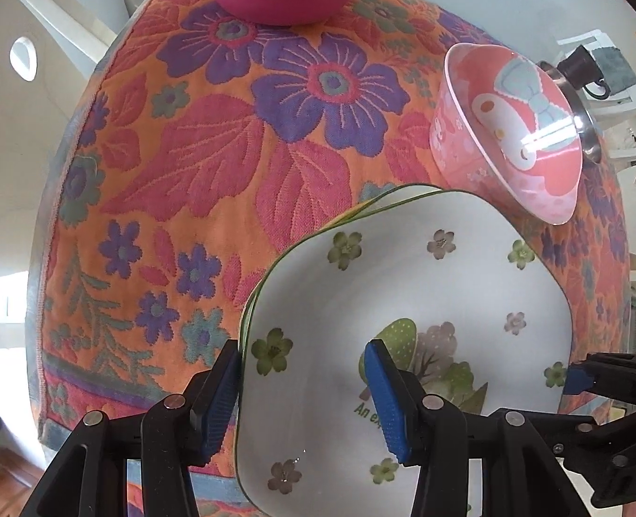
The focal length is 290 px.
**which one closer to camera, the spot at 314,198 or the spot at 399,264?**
The spot at 399,264

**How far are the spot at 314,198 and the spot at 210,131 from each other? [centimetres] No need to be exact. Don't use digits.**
Eight centimetres

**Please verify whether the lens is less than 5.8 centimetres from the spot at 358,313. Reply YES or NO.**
NO

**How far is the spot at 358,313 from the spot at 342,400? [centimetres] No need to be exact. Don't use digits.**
Four centimetres

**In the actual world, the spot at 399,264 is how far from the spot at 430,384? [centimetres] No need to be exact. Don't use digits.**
Seven centimetres

